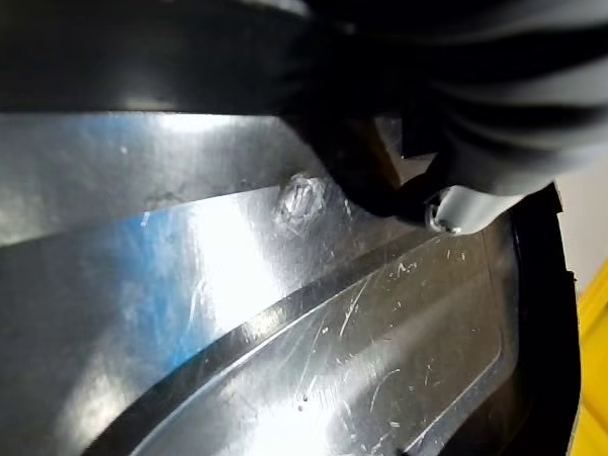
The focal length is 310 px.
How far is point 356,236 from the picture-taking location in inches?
3.45

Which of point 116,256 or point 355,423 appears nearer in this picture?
point 116,256

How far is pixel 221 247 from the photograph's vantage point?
0.067 metres

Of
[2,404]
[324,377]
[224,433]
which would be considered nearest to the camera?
[2,404]

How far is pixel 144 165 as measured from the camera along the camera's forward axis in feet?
0.189

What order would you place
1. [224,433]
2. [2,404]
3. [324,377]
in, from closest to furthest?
[2,404] → [224,433] → [324,377]

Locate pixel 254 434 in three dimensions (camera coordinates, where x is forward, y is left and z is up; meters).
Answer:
(0.072, 0.012, -0.050)

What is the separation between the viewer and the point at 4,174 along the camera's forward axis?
0.047 meters

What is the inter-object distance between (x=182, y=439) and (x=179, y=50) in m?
0.073

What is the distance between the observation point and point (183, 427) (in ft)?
0.197

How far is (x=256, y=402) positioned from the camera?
7.0cm

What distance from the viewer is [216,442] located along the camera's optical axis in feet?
0.216

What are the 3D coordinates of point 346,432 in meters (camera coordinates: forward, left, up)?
(0.097, -0.014, -0.067)

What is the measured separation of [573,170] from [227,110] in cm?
6.6

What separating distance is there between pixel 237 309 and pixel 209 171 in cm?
3.1

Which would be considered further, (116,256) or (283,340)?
(283,340)

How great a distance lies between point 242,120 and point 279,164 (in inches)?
0.49

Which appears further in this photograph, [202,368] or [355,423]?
[355,423]

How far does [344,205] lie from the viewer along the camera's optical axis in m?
0.084

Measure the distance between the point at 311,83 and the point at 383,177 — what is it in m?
0.034

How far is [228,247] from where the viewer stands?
6.8cm

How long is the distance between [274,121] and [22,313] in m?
0.059

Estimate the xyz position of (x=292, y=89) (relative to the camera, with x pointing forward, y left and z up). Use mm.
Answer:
(72, 3, 32)
